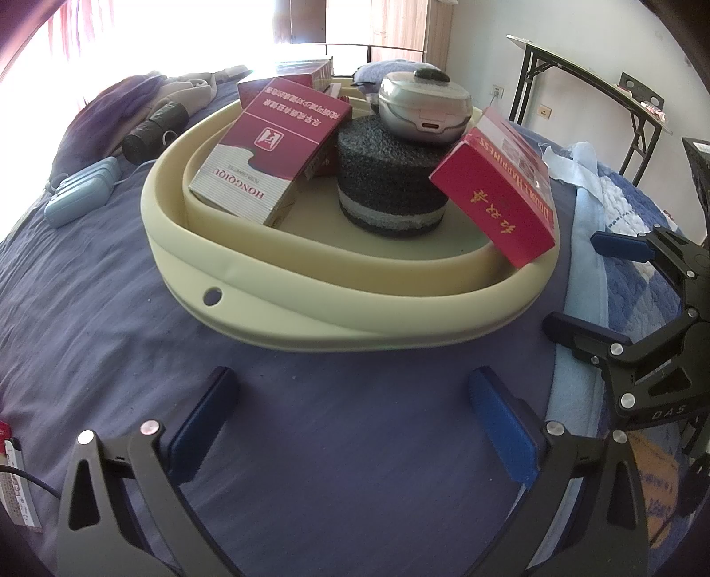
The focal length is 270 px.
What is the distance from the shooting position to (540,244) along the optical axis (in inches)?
3.40

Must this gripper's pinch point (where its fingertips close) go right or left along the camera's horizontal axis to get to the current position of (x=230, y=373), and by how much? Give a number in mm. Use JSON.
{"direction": "left", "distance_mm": 49}

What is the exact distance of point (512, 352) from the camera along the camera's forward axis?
0.381 ft

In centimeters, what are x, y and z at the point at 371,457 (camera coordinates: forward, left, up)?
(9.3, -0.7, -6.3)

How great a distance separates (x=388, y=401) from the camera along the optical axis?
10.6cm

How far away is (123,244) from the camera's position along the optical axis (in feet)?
0.48

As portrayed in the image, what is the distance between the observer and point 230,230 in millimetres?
110

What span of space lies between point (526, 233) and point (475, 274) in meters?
0.03

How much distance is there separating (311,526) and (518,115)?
2.06m

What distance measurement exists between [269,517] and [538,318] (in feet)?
0.53

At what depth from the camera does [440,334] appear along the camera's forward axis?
0.08 meters

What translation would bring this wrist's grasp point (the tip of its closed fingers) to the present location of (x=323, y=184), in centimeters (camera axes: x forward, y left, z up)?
(3.9, 1.9, 10.8)

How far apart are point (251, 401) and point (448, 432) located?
3.28 inches

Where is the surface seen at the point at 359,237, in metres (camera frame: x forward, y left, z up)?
(0.145, -0.004, 0.031)

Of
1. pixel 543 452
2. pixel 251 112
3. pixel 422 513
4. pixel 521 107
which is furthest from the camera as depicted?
pixel 521 107

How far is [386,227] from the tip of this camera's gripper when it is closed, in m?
0.07

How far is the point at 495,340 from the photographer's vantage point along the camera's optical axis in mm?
120

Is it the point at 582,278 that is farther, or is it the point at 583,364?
the point at 582,278

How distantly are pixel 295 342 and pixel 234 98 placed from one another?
401mm

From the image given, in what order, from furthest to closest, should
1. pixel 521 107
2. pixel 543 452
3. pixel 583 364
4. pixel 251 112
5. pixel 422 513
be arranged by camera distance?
pixel 521 107 → pixel 251 112 → pixel 583 364 → pixel 422 513 → pixel 543 452

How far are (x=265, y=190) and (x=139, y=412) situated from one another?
128mm

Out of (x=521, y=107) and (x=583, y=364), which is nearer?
(x=583, y=364)

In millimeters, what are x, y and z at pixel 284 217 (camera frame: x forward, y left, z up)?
(151, 39, 45)

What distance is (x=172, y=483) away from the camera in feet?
0.15

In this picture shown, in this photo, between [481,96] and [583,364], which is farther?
[481,96]

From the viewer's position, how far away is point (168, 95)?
0.758 ft

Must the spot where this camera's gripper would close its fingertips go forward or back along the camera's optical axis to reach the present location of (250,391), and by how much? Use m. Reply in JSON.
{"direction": "back", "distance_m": 0.025}
